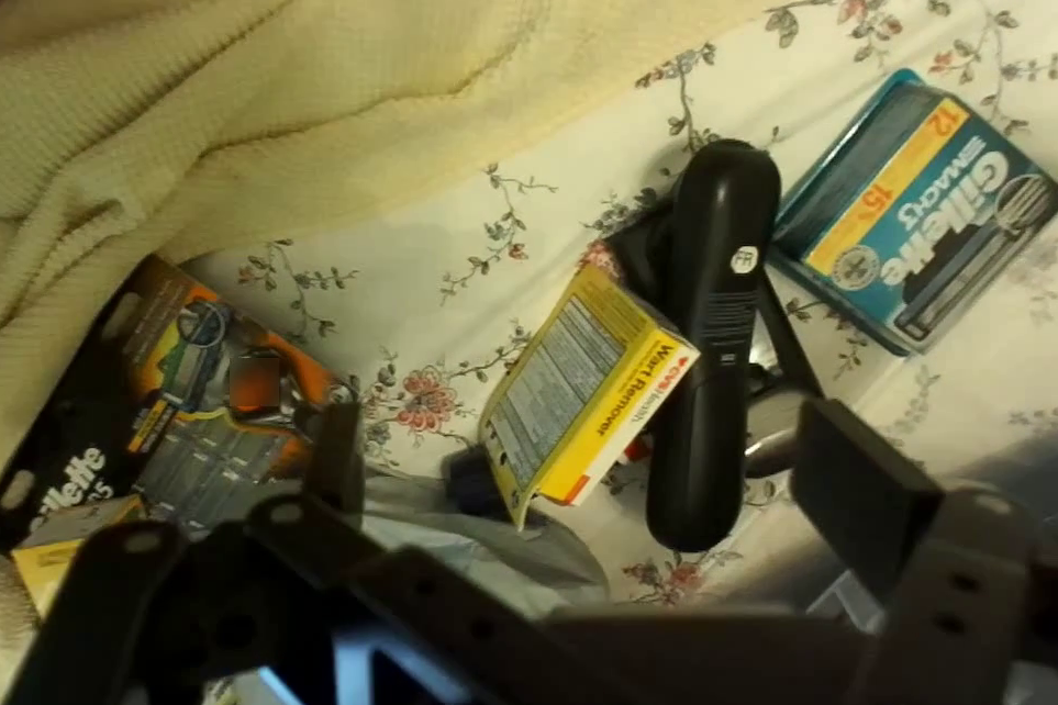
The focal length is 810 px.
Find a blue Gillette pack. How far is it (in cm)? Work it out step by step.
Position in the image: (927, 216)
Edge pixels: (832, 150), (988, 285)
Apparent size = √((988 - 832)² + (285 - 150)²) = 206 px
Physical size ≈ 9.0 cm
Depth = focal length · physical size / apparent size = 810 · 9.0 / 206 = 35.4 cm
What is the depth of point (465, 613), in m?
0.086
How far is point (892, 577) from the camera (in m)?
0.130
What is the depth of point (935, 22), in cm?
35.0
